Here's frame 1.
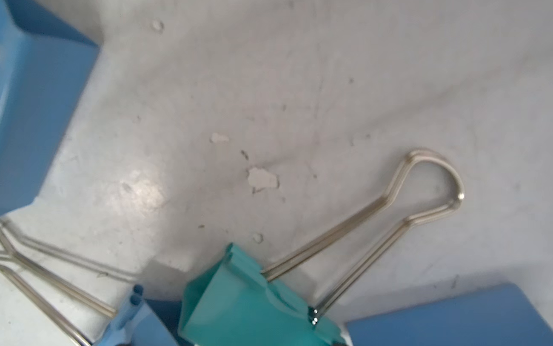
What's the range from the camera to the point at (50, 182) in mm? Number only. 74
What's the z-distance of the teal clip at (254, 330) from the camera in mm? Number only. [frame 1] 83
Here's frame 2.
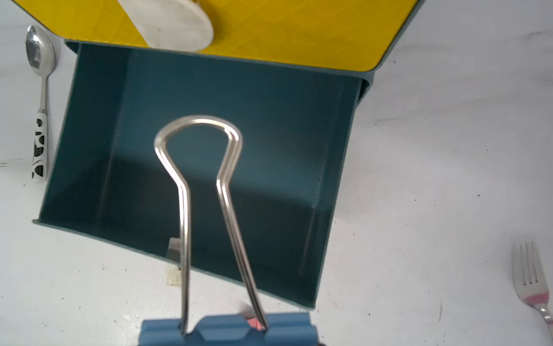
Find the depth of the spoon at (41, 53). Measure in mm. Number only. 321
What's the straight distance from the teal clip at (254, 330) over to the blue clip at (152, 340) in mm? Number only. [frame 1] 32
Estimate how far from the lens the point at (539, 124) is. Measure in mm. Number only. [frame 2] 306
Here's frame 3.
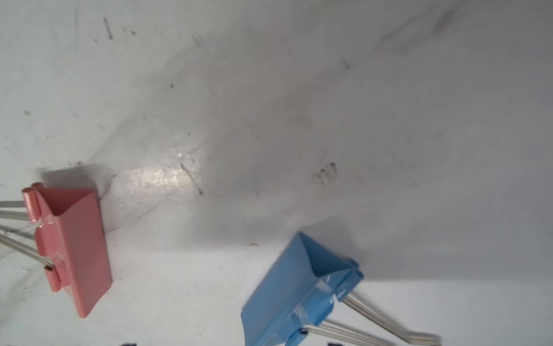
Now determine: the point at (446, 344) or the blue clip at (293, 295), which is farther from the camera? point at (446, 344)
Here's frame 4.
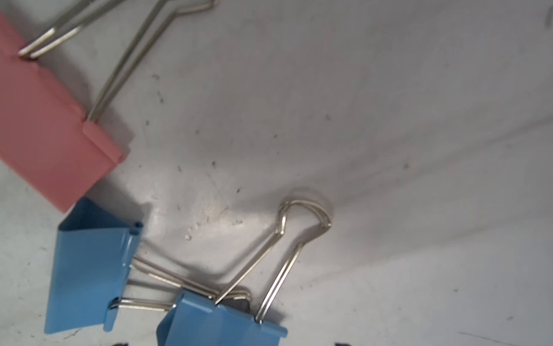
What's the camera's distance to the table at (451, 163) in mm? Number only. 103
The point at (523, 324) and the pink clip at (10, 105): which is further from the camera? point at (523, 324)
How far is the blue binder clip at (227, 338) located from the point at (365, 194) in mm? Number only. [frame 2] 242
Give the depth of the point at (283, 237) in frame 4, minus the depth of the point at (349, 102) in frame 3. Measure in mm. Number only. 20
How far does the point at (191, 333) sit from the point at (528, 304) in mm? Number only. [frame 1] 97
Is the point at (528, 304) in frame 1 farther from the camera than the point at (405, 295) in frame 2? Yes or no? no
